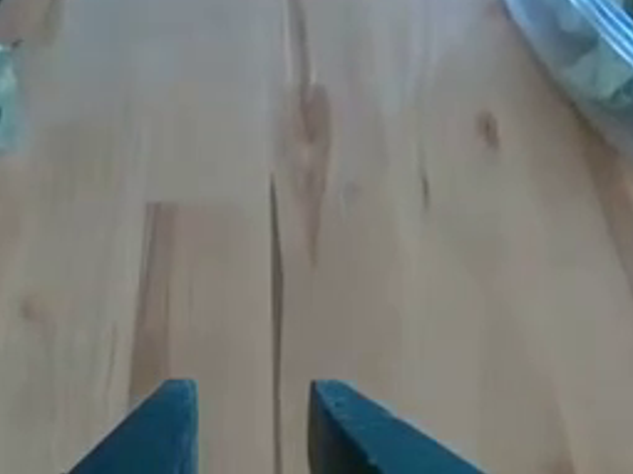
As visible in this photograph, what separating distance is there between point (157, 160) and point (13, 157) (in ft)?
0.171

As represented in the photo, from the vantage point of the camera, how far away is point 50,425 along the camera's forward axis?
0.223 metres

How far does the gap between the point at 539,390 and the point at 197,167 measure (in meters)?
0.137

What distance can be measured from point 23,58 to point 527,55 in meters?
0.206

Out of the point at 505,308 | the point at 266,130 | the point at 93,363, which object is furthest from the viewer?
the point at 266,130

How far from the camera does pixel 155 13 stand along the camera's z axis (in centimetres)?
34.0

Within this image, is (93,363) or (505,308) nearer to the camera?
(93,363)

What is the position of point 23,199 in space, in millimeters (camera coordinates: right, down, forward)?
(-102, -13, 271)

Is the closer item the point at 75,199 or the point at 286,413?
the point at 286,413

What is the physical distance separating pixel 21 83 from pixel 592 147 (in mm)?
220

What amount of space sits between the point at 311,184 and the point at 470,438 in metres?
0.104

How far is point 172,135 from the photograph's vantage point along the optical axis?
0.981ft

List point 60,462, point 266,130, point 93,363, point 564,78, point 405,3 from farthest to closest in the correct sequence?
point 405,3, point 564,78, point 266,130, point 93,363, point 60,462

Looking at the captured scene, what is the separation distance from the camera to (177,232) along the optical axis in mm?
273

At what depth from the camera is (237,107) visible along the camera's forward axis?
0.313m

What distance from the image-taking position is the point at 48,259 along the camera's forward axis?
25.7 cm

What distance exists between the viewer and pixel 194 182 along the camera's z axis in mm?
287

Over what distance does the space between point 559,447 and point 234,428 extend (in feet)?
0.313

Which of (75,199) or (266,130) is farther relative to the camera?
(266,130)

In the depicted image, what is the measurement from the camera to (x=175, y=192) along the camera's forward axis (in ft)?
0.927

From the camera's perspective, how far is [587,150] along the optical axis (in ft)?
1.066

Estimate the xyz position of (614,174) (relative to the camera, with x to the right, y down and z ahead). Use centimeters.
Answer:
(10.8, -2.2, 31.9)

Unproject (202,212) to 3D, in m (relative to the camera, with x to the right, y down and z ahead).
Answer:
(-0.040, -0.009, 0.280)
